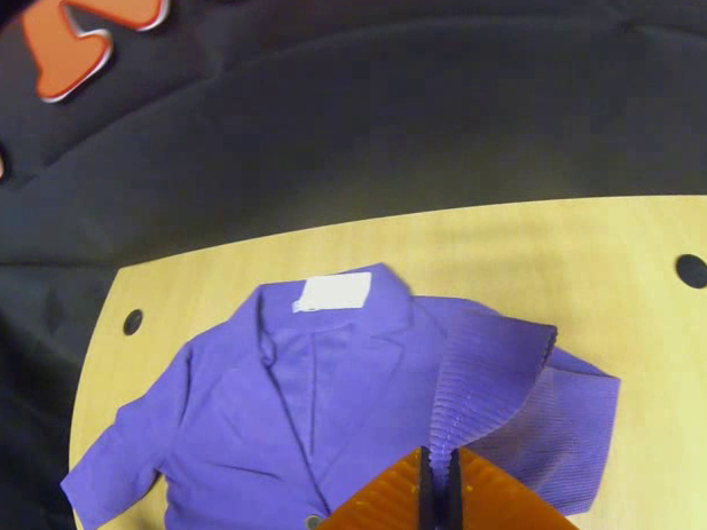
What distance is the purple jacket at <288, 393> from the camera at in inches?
The purple jacket at <288, 393> sits about 15.7 in away.
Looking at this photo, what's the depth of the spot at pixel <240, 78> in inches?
11.1 in, roughly.
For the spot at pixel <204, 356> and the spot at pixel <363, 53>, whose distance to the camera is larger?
Looks like the spot at pixel <204, 356>.
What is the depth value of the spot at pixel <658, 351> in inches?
About 11.1 in.
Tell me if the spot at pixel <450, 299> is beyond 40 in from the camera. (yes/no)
no
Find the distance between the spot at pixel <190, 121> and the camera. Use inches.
12.9 in, roughly.
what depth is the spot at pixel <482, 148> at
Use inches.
I'd estimate 14.4 in.
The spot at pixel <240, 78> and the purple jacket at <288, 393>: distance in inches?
About 14.7 in.
